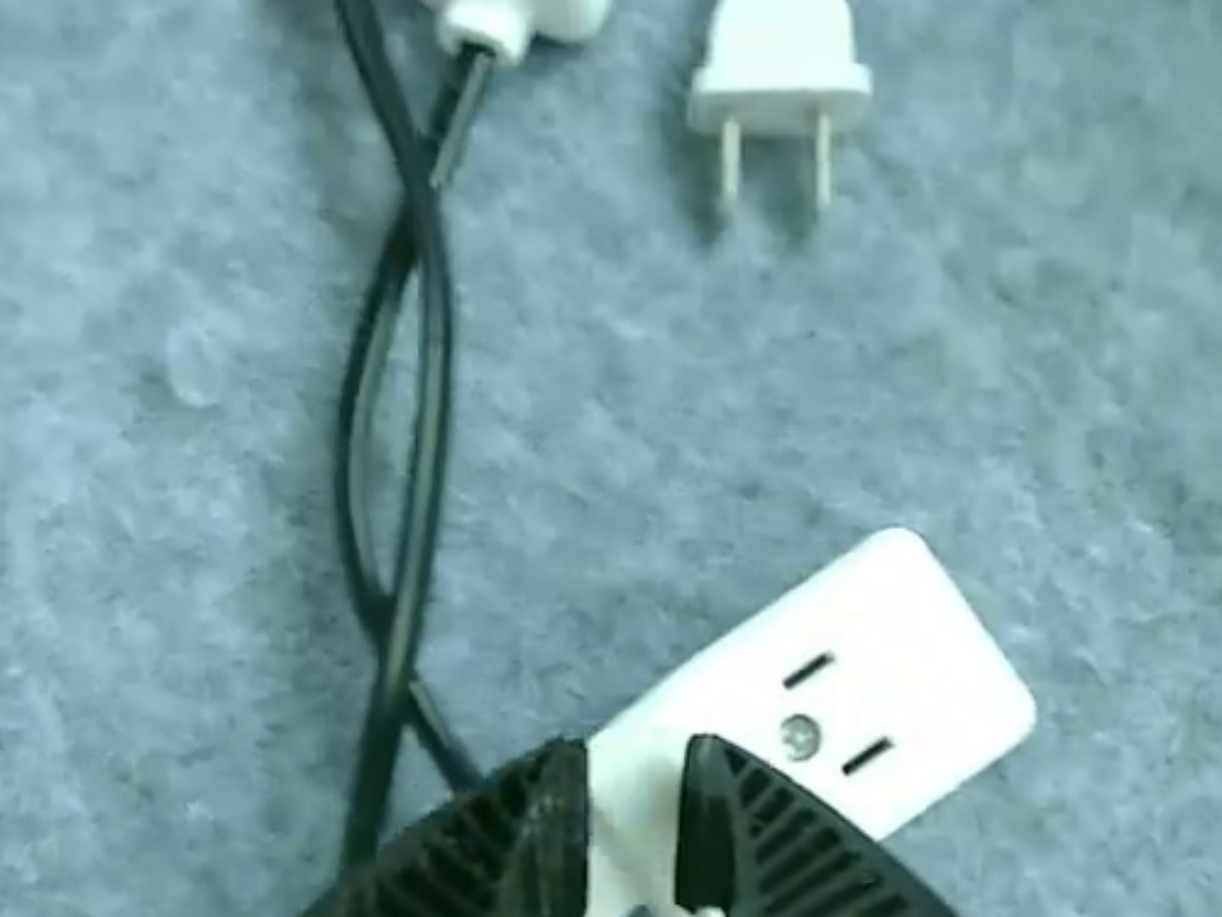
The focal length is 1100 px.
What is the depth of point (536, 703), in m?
0.14
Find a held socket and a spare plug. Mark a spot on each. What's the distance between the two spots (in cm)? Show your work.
Held socket: at (827, 715), depth ≈ 13.0 cm
Spare plug: at (775, 62), depth ≈ 14.4 cm
Gap across the image ≈ 8.3 cm
Depth gap = 14.4 − 13.0 = 1.4 cm
Straight-line distance = √(gap across the image² + depth gap²) = √(8.3² + 1.4²) = 8.4 cm
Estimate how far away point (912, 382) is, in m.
0.15
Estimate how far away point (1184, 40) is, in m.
0.16
